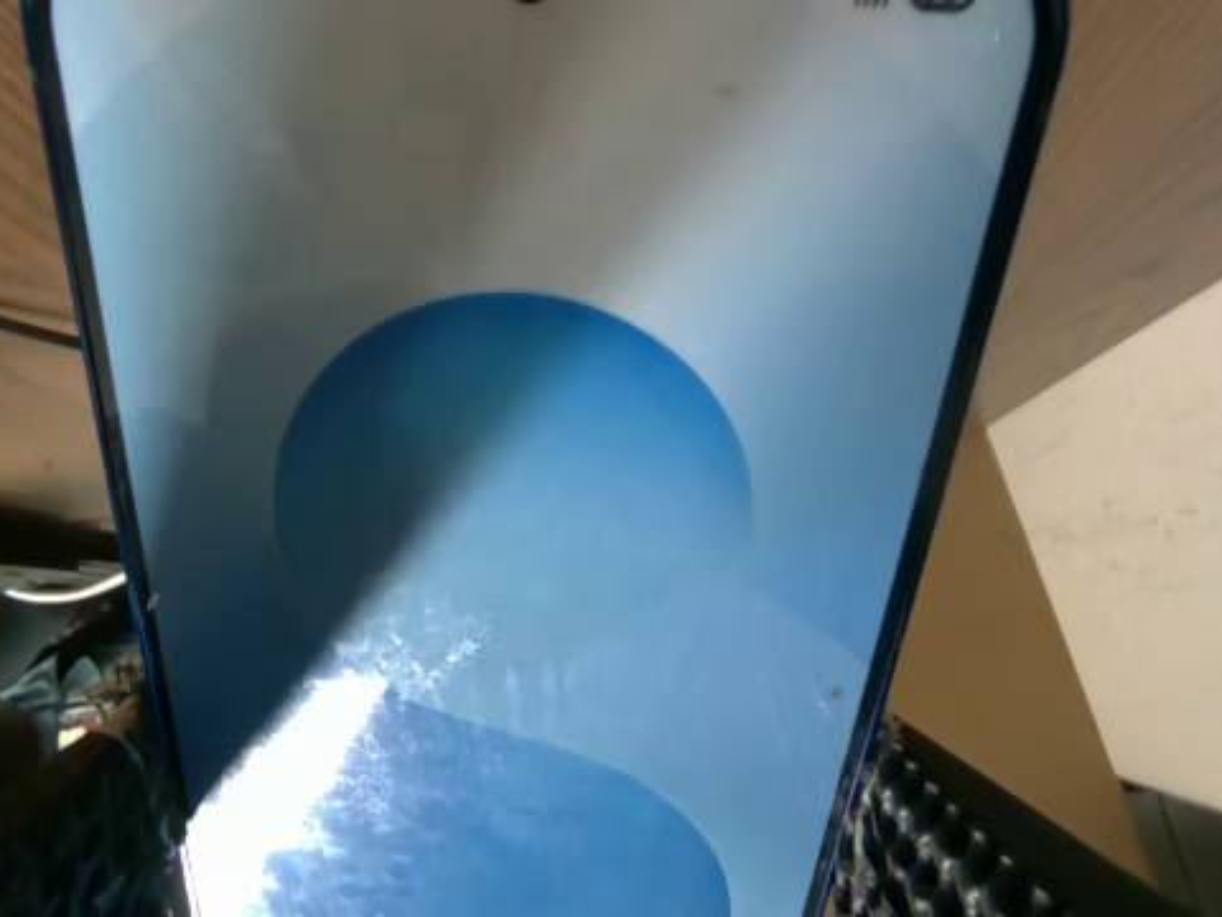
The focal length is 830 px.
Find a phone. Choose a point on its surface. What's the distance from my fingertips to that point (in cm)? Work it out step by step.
Where the fingertips would meet: pixel (505, 752), depth: about 9.5 cm
Phone: pixel (538, 266), depth: about 7.1 cm
Forward = object depth - fingertip depth = 7.1 - 9.5 = -2.4 cm
Right of the fingertips: about 0.3 cm
Down from the fingertips: about -5.0 cm
Total distance = sqrt(forward^2 + right^2 + down^2) = sqrt((-2.4)^2 + 0.3^2 + (-5.0)^2) = 5.6 cm
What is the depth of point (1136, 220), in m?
0.373
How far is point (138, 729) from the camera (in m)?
0.085
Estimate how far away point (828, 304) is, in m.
0.072
